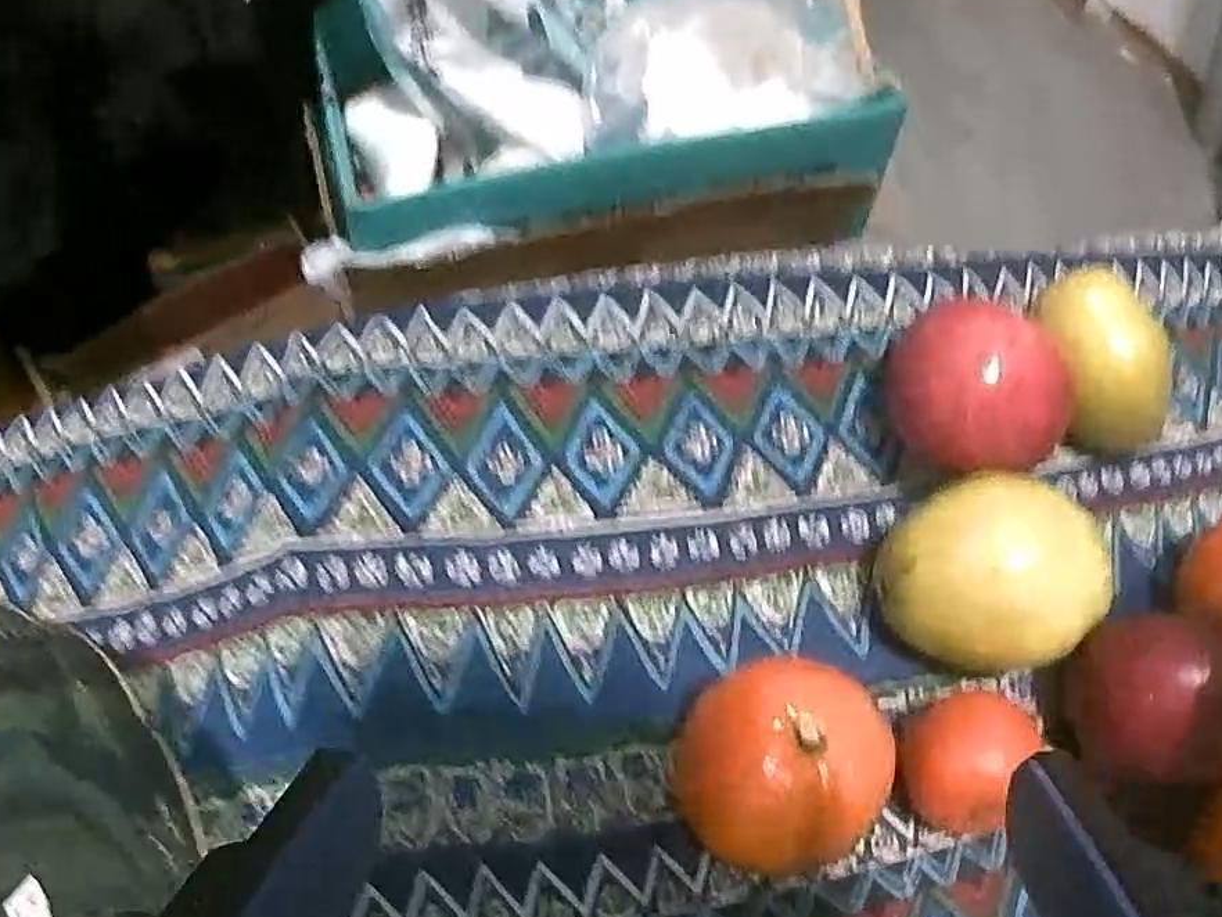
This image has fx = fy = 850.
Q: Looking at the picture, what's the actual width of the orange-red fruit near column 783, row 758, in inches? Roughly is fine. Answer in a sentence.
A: The orange-red fruit near column 783, row 758 is approximately 2 inches in width.
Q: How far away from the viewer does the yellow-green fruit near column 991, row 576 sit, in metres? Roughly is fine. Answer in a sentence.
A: The z-distance from the camera to the yellow-green fruit near column 991, row 576 is 0.25 metres.
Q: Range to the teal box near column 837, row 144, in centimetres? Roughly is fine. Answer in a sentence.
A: The teal box near column 837, row 144 appears at a camera distance of 49 centimetres.
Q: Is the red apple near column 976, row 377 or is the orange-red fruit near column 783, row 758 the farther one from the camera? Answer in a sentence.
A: Out of the red apple near column 976, row 377 and the orange-red fruit near column 783, row 758, the one further from the camera is the red apple.
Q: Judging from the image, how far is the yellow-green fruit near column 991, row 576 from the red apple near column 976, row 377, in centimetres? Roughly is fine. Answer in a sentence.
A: distance from the yellow-green fruit near column 991, row 576 to the red apple near column 976, row 377 is roughly 7 centimetres
